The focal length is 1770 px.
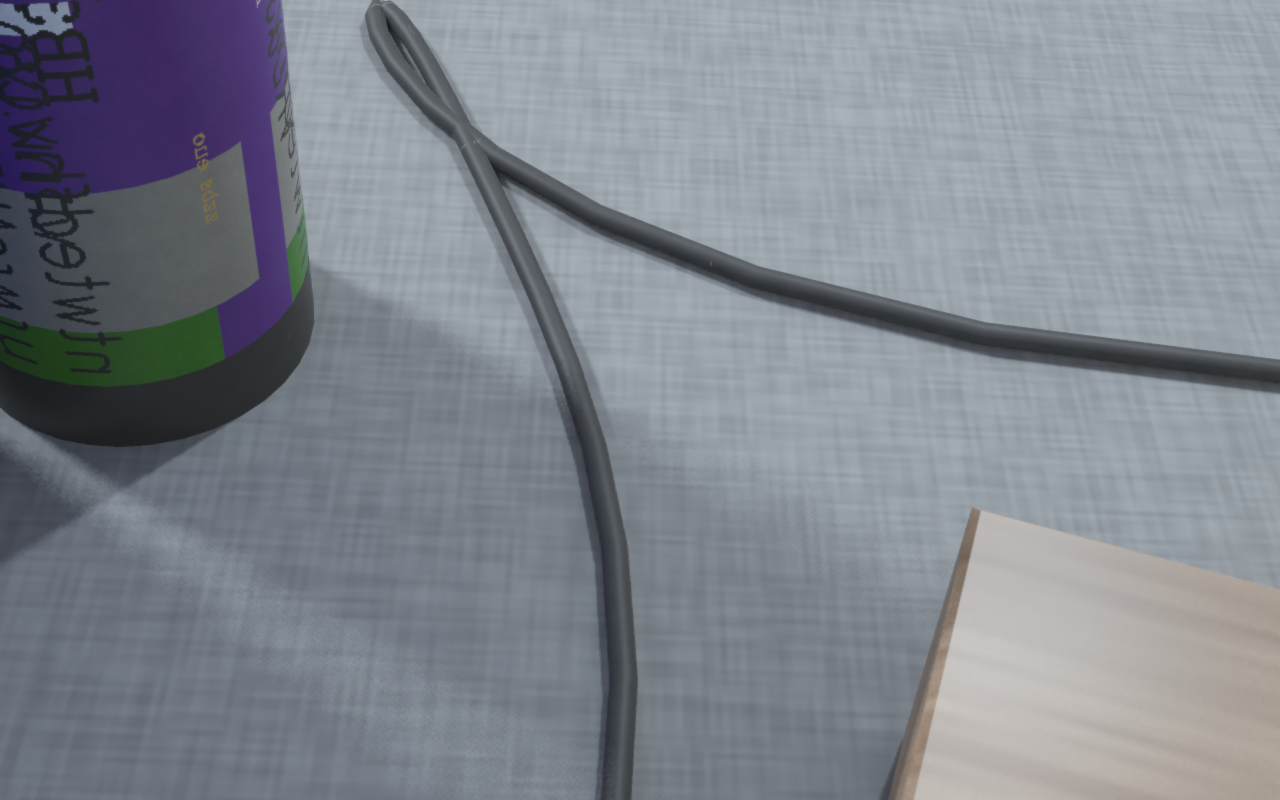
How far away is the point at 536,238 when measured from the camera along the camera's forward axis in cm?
34.3

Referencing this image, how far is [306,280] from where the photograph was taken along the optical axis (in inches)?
12.32

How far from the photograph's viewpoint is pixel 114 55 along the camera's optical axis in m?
0.246

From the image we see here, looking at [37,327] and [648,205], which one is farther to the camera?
[648,205]

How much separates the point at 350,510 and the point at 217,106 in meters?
0.071

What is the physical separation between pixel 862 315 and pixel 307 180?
113 millimetres

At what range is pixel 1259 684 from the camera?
212 mm

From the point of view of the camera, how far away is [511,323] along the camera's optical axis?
0.327m

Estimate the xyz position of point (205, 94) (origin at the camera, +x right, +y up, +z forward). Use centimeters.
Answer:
(-6.4, 4.5, 25.9)

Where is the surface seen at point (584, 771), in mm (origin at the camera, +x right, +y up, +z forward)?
(-8, -55, 262)

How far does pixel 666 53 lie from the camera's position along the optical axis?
15.26 inches

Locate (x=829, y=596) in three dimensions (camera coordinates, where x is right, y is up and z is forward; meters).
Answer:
(0.031, -0.032, 0.287)

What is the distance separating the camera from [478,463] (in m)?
0.303

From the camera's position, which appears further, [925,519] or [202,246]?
[925,519]

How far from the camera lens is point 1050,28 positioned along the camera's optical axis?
402 mm

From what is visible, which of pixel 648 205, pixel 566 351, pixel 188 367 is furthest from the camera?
pixel 648 205

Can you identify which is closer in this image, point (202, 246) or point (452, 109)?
point (202, 246)

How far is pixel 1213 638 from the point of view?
21.7 centimetres

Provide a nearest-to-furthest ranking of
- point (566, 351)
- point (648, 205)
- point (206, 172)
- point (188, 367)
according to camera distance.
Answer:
point (206, 172) < point (188, 367) < point (566, 351) < point (648, 205)

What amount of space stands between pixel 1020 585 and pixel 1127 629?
1.4cm

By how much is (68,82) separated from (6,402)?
77 millimetres

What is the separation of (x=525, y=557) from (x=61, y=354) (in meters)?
0.082

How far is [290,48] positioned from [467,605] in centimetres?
15.5
